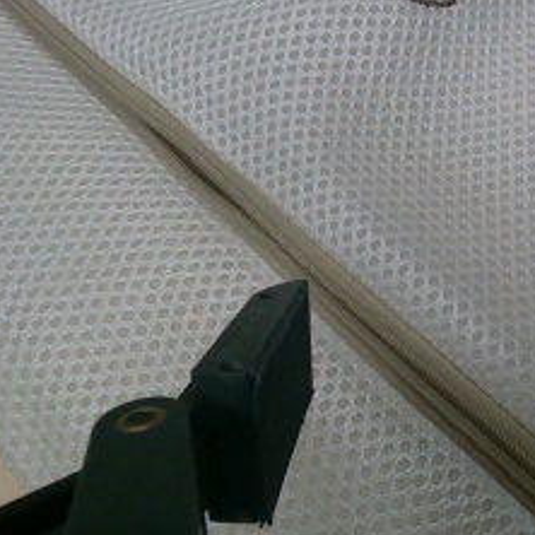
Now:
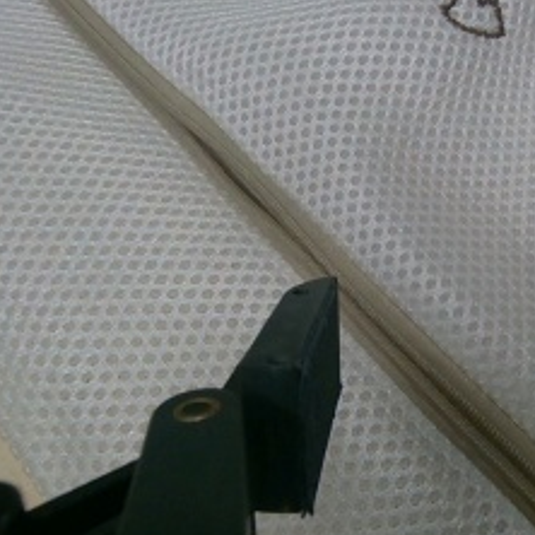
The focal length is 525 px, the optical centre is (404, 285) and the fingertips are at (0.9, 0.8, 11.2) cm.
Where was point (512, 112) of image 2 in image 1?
[469, 81]
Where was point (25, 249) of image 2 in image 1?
out of view
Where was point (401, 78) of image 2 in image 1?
[351, 54]
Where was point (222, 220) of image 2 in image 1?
[184, 210]
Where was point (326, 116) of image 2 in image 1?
[278, 99]
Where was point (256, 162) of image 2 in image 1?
[213, 150]
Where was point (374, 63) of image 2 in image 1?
[323, 42]
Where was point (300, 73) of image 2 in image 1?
[249, 57]
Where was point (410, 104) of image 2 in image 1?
[363, 80]
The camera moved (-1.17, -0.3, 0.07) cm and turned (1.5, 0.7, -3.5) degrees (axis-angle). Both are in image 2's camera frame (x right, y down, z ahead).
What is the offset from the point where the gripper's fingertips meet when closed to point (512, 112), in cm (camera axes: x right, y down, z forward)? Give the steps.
Match in image 1: (469, 81)
Lens distortion: small
Corrected for the turn = (469, 81) rotated by (-1.5, -0.7, 3.5) degrees = (474, 101)
Disparity in x = 474 - 512 = -38 px
Pixels from centre = 474 - 404 = 70 px
Depth = (focal length × move right - pixels from centre × move ahead) / disparity = (525 × (-1.17) - 70 × 0.07) / (-38) = (-614.25 - 4.9) / (-38) = -619.15 / (-38) = 16.3 cm
Right of the camera = (x - centre x) × depth / focal length = (512 - 404) × 16.3 / 525 = 3.4 cm
Down from the camera = (y - centre y) × depth / focal length = (112 - 285) × 16.3 / 525 = -5.4 cm
From the fingertips = (right, down, depth) - fingertips = (3.4, -5.4, 16.3) - (0.9, 0.8, 11.2) = (2.5, -6.2, 5.1) cm
Would closing now pinch that exact spot? no
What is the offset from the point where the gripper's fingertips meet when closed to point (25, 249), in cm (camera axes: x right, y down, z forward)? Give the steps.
Match in image 1: out of view, so can't triangulate
Depth ≈ 14.2 cm
Right of the camera ≈ -10.4 cm
Down from the camera ≈ -1.0 cm
From the fingertips = (right, down, depth) - fingertips = (-10.4, -1.0, 14.2) - (0.9, 0.8, 11.2) = (-11.3, -1.8, 3.0) cm
Would closing now pinch that exact spot? no
